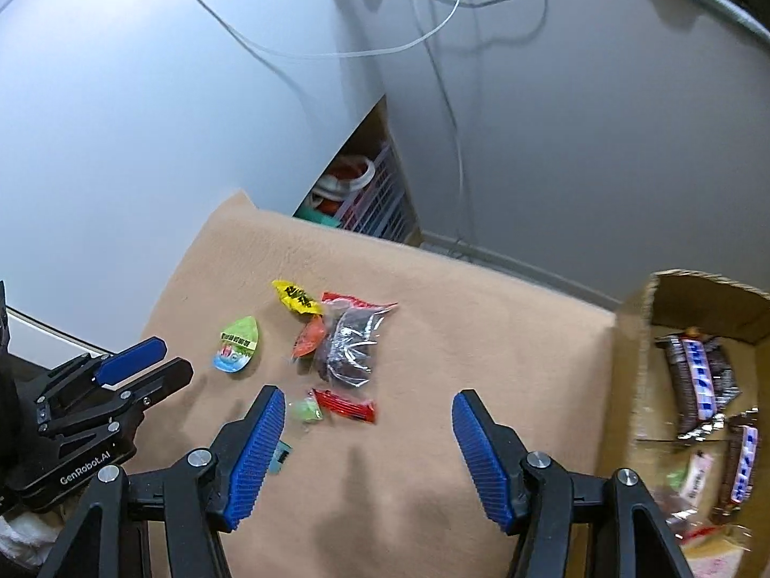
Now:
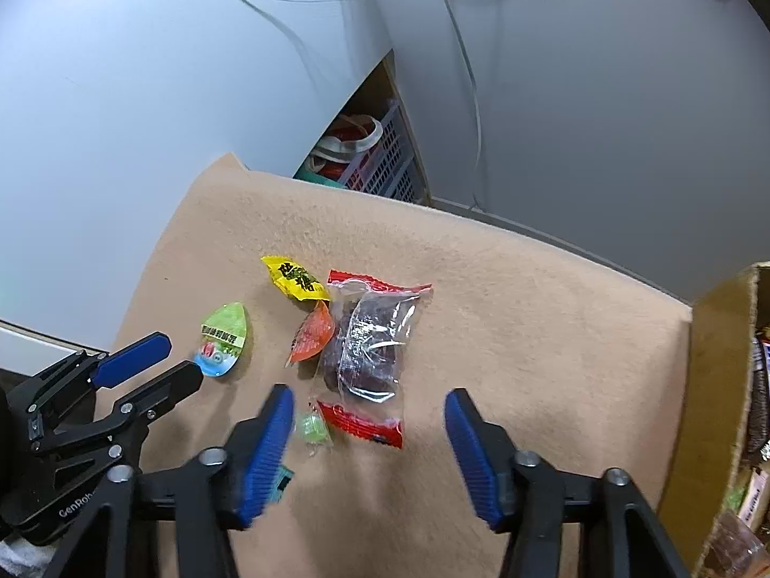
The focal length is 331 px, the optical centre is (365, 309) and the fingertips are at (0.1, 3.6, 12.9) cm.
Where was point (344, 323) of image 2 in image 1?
[333, 329]
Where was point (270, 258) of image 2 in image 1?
[279, 282]
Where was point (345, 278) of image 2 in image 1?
[335, 297]
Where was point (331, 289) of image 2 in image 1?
[324, 306]
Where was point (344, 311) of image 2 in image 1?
[333, 321]
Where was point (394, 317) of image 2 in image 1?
[368, 325]
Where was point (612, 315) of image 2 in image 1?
[540, 323]
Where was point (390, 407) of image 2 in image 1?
[365, 390]
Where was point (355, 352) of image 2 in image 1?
[340, 348]
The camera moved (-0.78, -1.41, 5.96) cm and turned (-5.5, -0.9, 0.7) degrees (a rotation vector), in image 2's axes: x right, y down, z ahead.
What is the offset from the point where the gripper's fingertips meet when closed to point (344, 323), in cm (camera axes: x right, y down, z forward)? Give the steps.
Match in image 1: (333, 329)
Lens distortion: small
With the camera's turn undone = (333, 329) rotated by (5.5, 0.9, -0.7) degrees = (338, 298)
Parallax in y = 298 - 323 = -25 px
Pixels from centre = 298 - 309 = -11 px
Depth = (focal length * move down - pixels from centre * move ahead) / parallax = (331 * (-1.41) - (-11) * 5.96) / (-25) = (-466.71 - (-65.56)) / (-25) = -401.15 / (-25) = 16.0 cm
Right of the camera = (x - centre x) * depth / focal length = (344 - 365) * 16.0 / 331 = -1.0 cm
Down from the camera = (y - centre y) * depth / focal length = (323 - 309) * 16.0 / 331 = 0.7 cm
From the fingertips = (right, down, depth) - fingertips = (-1.0, 0.7, 16.0) - (0.1, 3.6, 12.9) = (-1.1, -2.9, 3.1) cm
Between the fingers? no
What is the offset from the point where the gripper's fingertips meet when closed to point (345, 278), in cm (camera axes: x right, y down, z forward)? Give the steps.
Match in image 1: (335, 297)
Lens distortion: too large to triangulate
Depth by eye: about 17.8 cm
Right of the camera = (x - centre x) * depth / focal length = (345 - 365) * 17.8 / 331 = -1.1 cm
Down from the camera = (y - centre y) * depth / focal length = (278 - 309) * 17.8 / 331 = -1.7 cm
From the fingertips = (right, down, depth) - fingertips = (-1.1, -1.7, 17.8) - (0.1, 3.6, 12.9) = (-1.2, -5.3, 4.9) cm
Between the fingers? no
